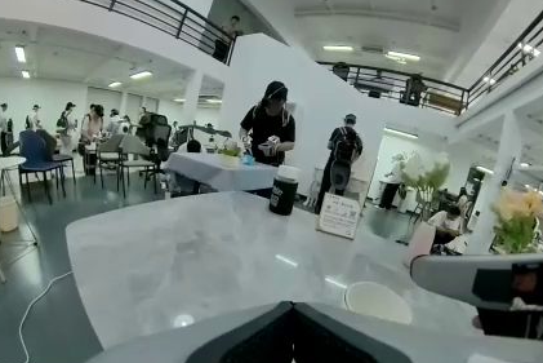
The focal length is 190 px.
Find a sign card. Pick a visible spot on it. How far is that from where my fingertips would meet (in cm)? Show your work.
Where the fingertips would meet: pixel (307, 296), depth: about 11.0 cm
Sign card: pixel (339, 216), depth: about 57.8 cm
Forward = object depth - fingertip depth = 57.8 - 11.0 = 46.8 cm
Right of the fingertips: about 13.0 cm
Down from the fingertips: about -2.5 cm
Distance = sqrt(forward^2 + right^2 + down^2) = sqrt(46.8^2 + 13.0^2 + (-2.5)^2) = 48.6 cm
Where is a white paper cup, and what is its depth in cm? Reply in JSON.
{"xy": [378, 302], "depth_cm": 18.4}
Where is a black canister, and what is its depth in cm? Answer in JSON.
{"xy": [285, 194], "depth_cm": 62.3}
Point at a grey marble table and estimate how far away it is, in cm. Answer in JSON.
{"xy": [179, 255], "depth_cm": 31.5}
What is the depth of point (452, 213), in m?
2.660
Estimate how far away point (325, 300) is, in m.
0.298
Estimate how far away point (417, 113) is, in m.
4.076
